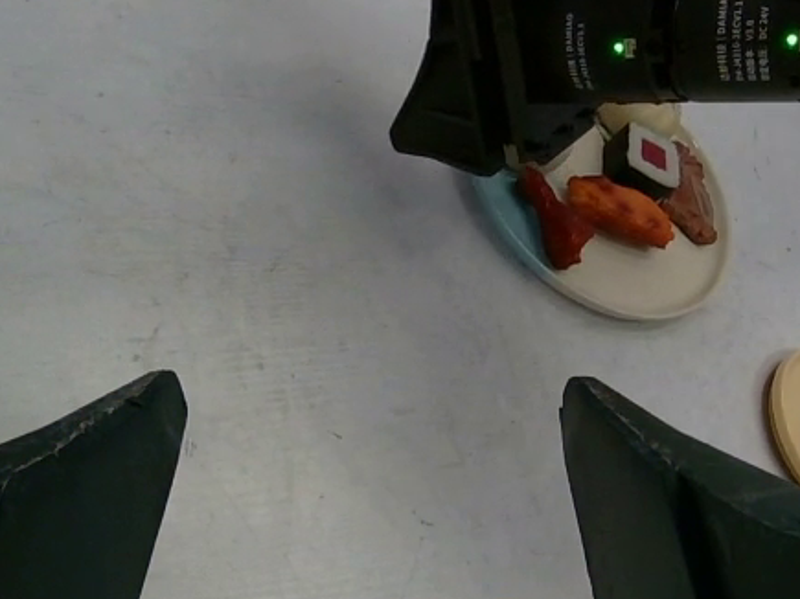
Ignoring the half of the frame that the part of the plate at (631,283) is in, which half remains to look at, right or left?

Left

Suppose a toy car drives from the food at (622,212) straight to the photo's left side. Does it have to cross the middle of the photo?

Yes

